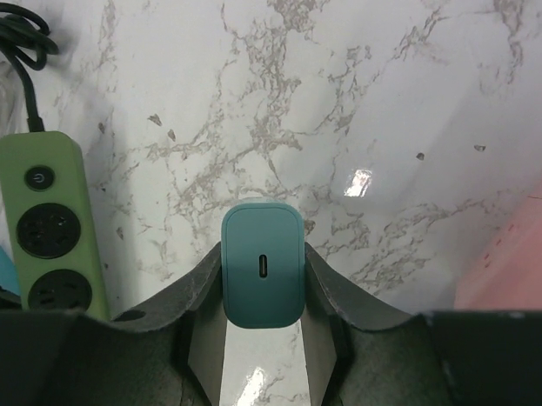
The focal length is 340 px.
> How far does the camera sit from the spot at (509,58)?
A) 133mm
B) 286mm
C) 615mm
A)
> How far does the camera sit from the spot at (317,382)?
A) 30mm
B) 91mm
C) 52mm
B)
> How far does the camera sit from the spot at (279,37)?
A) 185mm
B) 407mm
A)
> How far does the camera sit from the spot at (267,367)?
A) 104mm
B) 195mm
B)
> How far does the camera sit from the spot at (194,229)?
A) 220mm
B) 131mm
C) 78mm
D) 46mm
A)
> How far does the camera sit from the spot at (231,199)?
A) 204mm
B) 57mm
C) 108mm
A)
